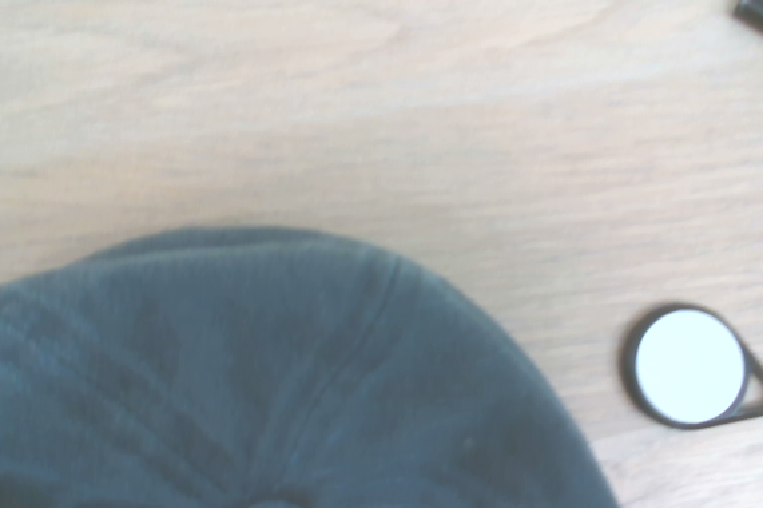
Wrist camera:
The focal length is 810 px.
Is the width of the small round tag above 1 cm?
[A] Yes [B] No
[A] Yes

